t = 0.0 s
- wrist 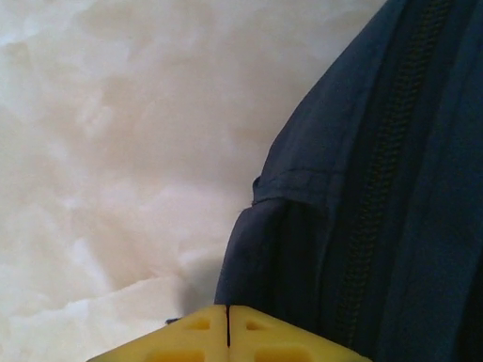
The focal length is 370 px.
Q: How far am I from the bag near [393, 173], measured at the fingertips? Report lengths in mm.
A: 54 millimetres.
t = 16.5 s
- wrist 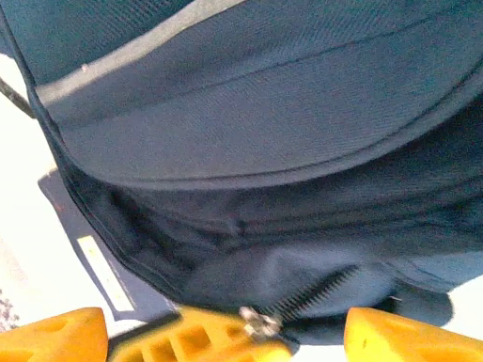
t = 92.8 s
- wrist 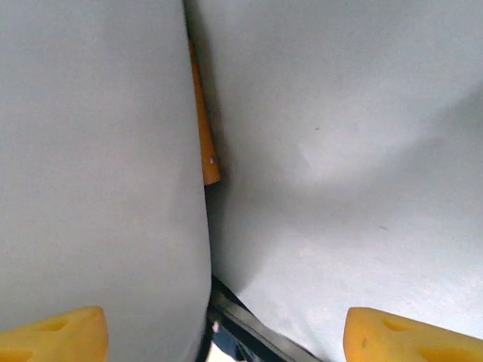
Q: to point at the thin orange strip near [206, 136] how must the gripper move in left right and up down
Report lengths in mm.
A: Left: 11 millimetres and up: 1 millimetre.
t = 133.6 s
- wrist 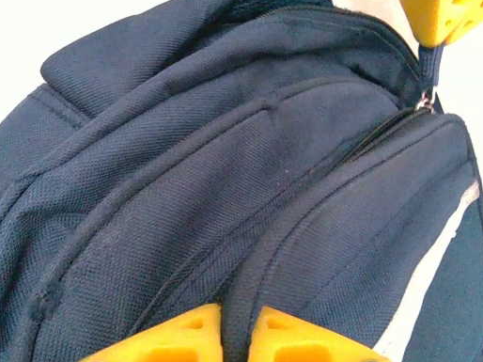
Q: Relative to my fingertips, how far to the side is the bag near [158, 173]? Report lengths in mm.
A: Left: 22 millimetres.
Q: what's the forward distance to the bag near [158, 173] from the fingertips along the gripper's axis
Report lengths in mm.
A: 41 millimetres.
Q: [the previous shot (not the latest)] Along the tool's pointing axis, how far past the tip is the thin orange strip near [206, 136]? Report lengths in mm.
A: 148 millimetres.
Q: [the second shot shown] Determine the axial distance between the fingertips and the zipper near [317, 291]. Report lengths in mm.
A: 24 millimetres.
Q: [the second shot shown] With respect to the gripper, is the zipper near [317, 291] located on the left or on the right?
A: Right.
